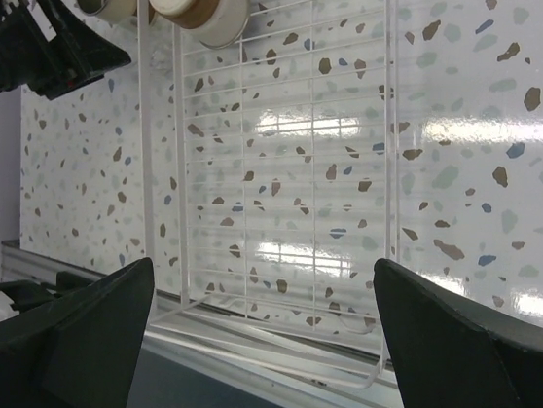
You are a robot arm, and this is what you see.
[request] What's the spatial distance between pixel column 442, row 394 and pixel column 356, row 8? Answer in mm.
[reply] ~417 millimetres
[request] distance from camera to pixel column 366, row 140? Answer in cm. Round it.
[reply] About 41 centimetres.
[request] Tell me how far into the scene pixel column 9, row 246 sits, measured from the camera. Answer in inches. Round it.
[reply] It's roughly 30 inches from the lens.
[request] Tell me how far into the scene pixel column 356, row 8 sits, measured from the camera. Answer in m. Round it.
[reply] I'd say 0.42 metres.
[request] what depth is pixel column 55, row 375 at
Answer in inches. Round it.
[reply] Estimated at 3 inches.
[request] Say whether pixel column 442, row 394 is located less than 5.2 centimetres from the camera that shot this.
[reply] no
